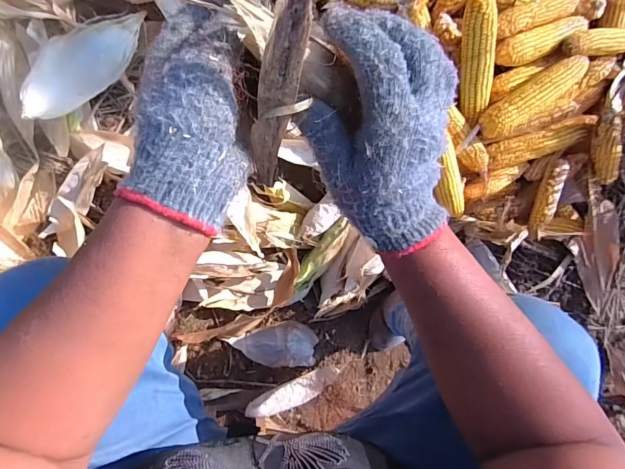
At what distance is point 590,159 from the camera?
0.796 m

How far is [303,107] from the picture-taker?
0.766ft

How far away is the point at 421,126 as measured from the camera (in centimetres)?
24.9

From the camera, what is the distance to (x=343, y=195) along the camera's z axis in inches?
10.83

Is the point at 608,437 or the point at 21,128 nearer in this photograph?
the point at 608,437

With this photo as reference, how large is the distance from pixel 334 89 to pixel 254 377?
2.032 ft

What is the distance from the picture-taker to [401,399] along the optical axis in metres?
0.415

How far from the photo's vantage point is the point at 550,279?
820 millimetres

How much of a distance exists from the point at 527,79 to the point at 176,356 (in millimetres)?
827

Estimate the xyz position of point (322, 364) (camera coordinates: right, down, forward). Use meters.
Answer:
(0.017, 0.255, 0.760)

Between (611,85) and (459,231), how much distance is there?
42.0cm

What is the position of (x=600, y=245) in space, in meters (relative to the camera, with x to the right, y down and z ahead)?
(0.571, 0.023, 0.800)

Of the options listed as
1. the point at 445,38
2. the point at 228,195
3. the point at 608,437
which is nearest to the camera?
the point at 228,195

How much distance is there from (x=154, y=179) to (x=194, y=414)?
306 mm

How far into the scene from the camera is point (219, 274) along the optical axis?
681mm

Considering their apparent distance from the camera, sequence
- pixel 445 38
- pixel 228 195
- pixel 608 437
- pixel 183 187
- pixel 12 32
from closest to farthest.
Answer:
pixel 183 187, pixel 228 195, pixel 608 437, pixel 12 32, pixel 445 38

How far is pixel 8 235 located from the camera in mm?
637

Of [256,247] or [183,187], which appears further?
[256,247]

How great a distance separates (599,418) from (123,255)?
340mm

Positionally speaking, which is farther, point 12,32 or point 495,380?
point 12,32

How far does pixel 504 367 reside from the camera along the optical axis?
0.934ft

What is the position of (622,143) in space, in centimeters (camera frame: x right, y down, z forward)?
(58.2, -17.1, 76.0)

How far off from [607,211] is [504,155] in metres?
0.229
